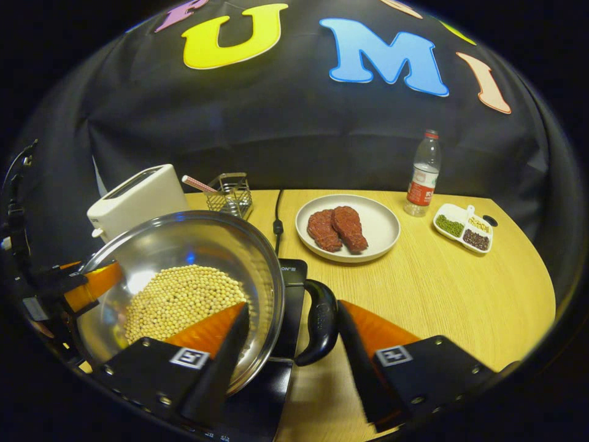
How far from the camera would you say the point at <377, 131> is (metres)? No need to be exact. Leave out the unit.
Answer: 0.44
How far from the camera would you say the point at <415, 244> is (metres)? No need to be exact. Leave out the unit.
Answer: 0.34
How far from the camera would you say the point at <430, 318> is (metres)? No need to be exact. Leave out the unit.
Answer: 0.20
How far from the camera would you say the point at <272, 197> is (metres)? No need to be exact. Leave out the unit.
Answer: 0.52
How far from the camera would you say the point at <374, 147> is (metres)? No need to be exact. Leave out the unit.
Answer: 0.47
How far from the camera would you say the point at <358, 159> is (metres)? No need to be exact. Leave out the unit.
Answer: 0.50
